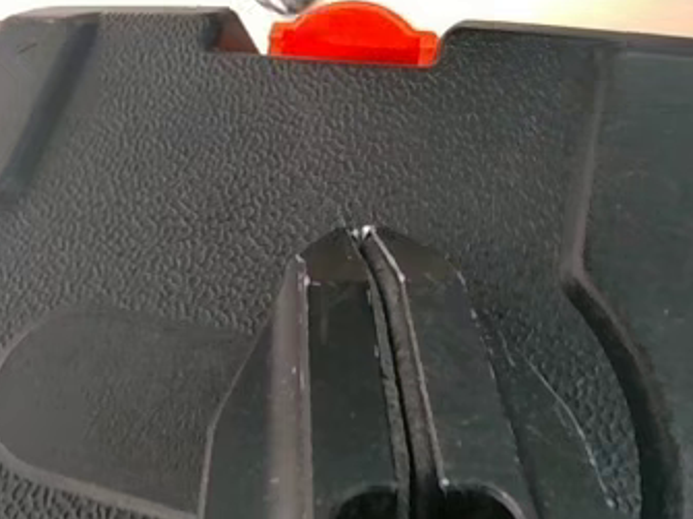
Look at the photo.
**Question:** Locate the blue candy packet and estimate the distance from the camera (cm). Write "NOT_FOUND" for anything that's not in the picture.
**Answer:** NOT_FOUND

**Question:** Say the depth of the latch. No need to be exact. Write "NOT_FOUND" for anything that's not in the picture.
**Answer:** 13 centimetres

